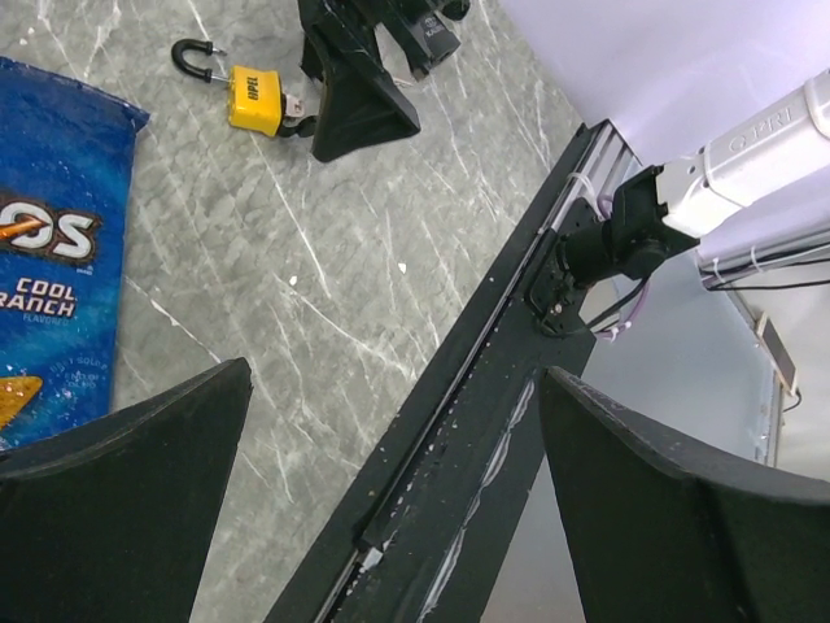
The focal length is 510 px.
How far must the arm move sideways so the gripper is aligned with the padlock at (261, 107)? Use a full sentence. To line the gripper up with the padlock at (261, 107), it needs to move 112 mm to the left.
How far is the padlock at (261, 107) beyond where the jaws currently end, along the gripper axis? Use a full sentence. Measured along the approach axis, the fingertips are short of the padlock at (261, 107) by 280 mm.
